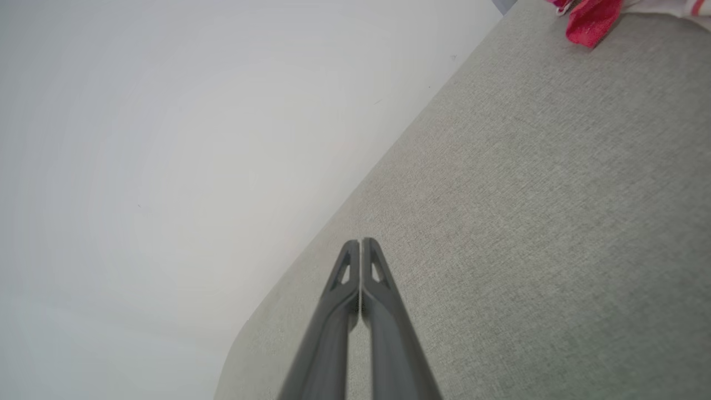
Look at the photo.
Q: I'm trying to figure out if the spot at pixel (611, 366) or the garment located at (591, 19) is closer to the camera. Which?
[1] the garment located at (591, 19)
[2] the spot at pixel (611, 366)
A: 2
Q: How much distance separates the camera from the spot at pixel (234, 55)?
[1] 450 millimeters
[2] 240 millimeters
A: 1
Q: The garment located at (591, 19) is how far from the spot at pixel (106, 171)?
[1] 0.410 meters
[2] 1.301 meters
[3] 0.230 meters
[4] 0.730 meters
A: 4
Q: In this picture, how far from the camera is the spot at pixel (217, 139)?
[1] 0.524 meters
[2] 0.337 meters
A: 1
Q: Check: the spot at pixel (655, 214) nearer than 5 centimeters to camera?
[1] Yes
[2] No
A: 2
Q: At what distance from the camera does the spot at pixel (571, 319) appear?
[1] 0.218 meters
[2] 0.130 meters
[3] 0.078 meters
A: 2
